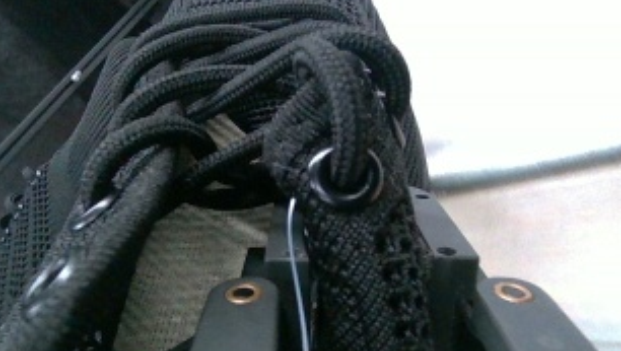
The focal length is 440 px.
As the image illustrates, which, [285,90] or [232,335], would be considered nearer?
[232,335]

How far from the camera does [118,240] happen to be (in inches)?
2.83

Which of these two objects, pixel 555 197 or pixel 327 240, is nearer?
pixel 327 240

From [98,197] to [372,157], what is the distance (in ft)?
0.164

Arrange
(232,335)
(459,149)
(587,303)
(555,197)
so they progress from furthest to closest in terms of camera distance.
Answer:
(459,149) > (555,197) > (587,303) > (232,335)

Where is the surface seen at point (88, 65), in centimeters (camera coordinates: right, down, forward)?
(-62.5, -30.8, 125.6)

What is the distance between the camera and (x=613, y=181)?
328 millimetres

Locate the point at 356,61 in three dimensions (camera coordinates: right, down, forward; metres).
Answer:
(0.008, -0.020, 0.080)

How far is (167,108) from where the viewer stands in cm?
9.1

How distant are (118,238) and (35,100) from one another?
1.366 metres

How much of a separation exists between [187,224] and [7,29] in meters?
1.412

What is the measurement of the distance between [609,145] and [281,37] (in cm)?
35.4

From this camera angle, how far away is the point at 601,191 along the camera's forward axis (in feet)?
1.080

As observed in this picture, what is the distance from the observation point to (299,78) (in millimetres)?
83

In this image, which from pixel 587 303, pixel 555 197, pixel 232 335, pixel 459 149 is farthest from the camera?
pixel 459 149

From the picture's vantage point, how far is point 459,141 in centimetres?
48.8

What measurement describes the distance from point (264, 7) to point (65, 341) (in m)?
0.079

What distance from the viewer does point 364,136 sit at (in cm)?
7.2

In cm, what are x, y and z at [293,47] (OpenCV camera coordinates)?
(-0.3, -2.4, 8.4)

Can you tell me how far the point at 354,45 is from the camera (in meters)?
0.085

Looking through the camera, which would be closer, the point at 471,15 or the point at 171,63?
the point at 171,63

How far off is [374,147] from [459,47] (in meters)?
0.594

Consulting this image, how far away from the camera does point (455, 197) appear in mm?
439
